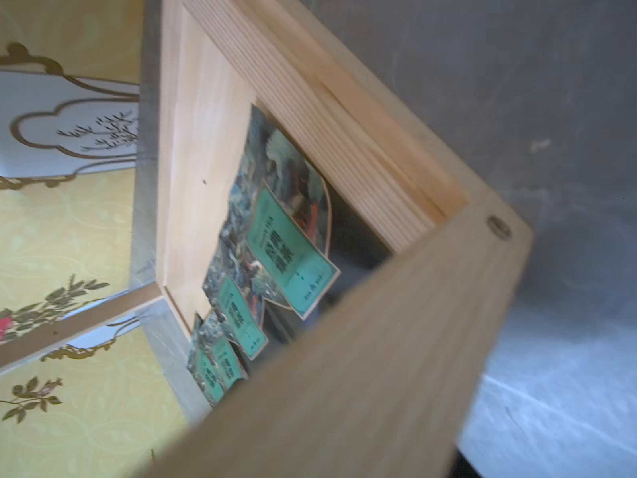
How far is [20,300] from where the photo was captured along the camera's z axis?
0.453 meters

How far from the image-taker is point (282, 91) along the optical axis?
0.359ft

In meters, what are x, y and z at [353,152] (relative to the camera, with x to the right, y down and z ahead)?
(0.013, -0.029, 0.096)

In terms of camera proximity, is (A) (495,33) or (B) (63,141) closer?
(A) (495,33)

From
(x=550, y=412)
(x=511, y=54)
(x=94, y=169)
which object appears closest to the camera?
(x=511, y=54)

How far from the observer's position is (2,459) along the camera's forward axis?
48.8 cm

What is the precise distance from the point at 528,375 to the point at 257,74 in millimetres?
152

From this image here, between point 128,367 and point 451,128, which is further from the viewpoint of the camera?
point 128,367

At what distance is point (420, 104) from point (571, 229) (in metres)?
0.058

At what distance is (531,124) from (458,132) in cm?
1.9

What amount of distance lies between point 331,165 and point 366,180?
0.017m

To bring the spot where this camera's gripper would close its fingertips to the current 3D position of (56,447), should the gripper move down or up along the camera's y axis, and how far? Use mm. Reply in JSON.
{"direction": "down", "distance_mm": 336}

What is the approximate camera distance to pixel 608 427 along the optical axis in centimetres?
8.6

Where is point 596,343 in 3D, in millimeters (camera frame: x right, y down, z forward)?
(83, 29, 81)

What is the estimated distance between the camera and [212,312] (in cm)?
24.0

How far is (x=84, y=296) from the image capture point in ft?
1.850

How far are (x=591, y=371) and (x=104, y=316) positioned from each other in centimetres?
35.4

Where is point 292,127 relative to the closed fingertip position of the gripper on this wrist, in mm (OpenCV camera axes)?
(-10, -94, 17)

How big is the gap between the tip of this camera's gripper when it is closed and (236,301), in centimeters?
11.9

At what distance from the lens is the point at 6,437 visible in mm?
501

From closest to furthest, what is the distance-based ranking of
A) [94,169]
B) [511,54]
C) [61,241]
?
1. [511,54]
2. [94,169]
3. [61,241]

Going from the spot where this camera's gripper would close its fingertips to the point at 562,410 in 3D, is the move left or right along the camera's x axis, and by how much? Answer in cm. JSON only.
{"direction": "right", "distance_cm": 8.4}

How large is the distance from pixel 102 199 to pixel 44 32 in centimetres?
21.6

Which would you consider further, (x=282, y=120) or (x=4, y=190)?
(x=4, y=190)

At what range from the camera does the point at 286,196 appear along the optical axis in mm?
133

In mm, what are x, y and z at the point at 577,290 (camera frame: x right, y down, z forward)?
(77, 14, 81)

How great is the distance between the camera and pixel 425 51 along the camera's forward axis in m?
0.089
